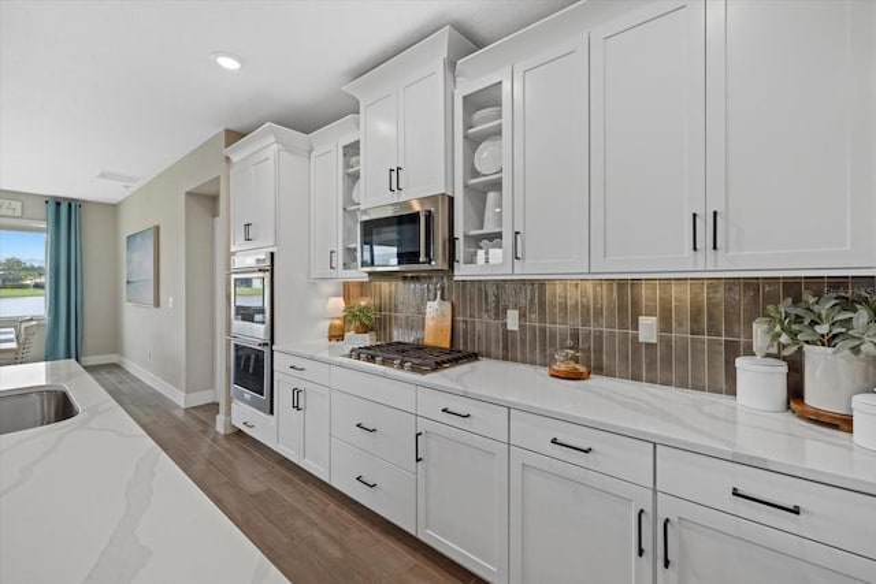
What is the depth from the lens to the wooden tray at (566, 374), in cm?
189.8
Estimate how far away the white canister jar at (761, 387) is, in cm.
142.3
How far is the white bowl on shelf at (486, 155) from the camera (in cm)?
210.0
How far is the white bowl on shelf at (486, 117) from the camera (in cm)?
209.5
